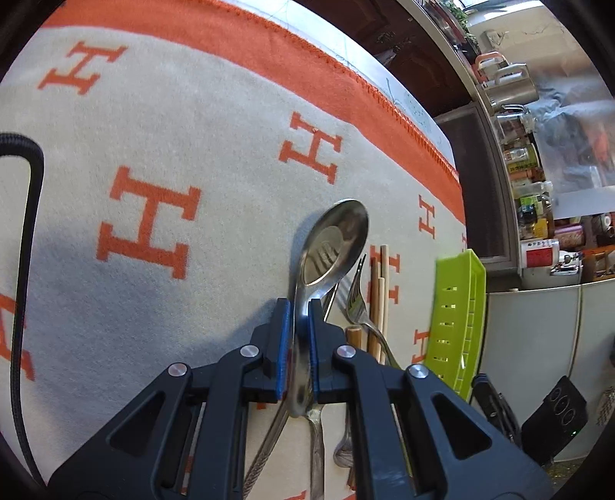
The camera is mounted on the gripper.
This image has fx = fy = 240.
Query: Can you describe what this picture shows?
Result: A black gripper reaches toward a metal spoon lying among forks and wooden sticks on a pale cloth with an orange letter pattern, with a green basket and a cluttered counter nearby.
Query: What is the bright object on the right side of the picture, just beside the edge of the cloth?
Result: It is a lime green plastic basket or tray.
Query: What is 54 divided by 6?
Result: 54 divided by 6 is 9.
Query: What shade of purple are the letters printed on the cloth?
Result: The letters on the cloth are orange, not purple.
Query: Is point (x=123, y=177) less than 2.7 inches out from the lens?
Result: no
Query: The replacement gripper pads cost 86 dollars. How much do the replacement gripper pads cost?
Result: The replacement gripper pads cost 86 dollars.
